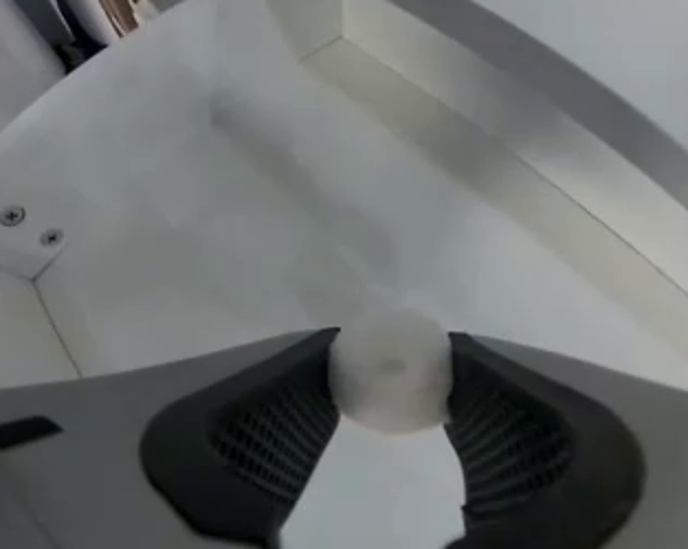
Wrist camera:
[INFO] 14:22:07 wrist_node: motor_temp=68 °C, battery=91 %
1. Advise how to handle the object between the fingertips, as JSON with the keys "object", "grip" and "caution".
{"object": "white ball", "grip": "hold it gently on opposite sides, across its middle", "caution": "lower it before letting go, as it may roll away"}
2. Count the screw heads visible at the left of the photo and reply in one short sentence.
There are two screw heads visible.
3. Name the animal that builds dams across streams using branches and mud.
The beaver
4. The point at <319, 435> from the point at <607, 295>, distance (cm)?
17.1 cm
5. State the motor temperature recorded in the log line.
68 °C
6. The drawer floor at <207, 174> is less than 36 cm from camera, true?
yes
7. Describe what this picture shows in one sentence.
A gripper with dark, ridged fingertips holds a round white ball above a pale surface with raised edges.
